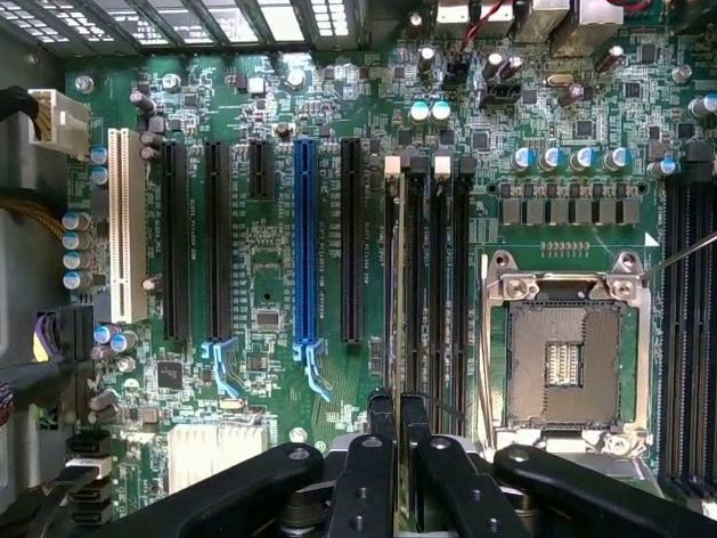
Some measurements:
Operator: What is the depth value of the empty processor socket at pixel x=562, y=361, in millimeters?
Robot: 201 millimeters from the camera.
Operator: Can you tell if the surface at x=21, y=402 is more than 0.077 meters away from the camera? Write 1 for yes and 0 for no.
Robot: 1
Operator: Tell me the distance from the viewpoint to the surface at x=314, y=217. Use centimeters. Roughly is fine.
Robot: I'd say 20 centimeters.
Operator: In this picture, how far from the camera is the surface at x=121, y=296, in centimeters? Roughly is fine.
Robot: Maybe 20 centimeters.
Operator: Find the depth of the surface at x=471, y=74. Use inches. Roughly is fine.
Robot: The camera is 8 inches from the surface at x=471, y=74.
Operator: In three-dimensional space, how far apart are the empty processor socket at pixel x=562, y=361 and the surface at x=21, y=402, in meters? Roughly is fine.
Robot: About 0.21 meters.
